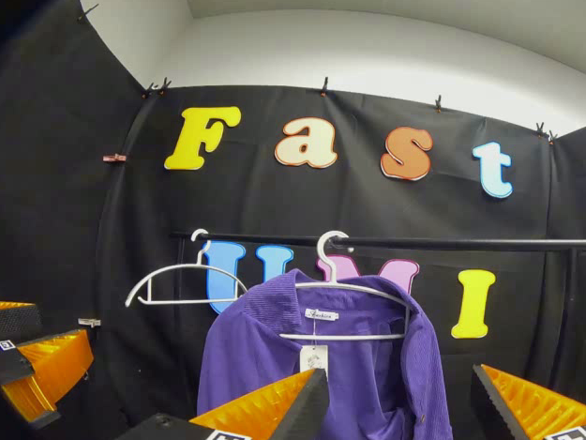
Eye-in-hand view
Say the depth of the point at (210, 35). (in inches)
64.2 inches
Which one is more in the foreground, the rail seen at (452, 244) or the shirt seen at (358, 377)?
the rail
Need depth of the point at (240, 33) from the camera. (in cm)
163.2 centimeters
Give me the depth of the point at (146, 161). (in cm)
109.7 centimeters
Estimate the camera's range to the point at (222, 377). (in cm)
40.0 centimeters
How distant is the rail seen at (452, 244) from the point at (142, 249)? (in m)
1.044 meters
